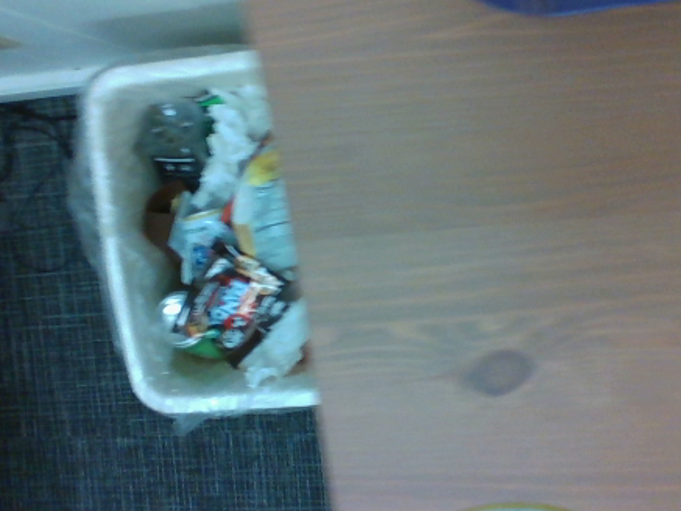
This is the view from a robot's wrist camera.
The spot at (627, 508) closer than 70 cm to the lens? Yes.
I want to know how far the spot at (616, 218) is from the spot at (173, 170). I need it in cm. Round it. 60 cm.
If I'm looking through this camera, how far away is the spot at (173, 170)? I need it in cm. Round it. 95 cm.
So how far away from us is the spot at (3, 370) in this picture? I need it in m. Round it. 1.39 m.
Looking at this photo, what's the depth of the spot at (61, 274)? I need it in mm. 1354 mm.
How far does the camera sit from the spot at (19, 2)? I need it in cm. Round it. 83 cm.
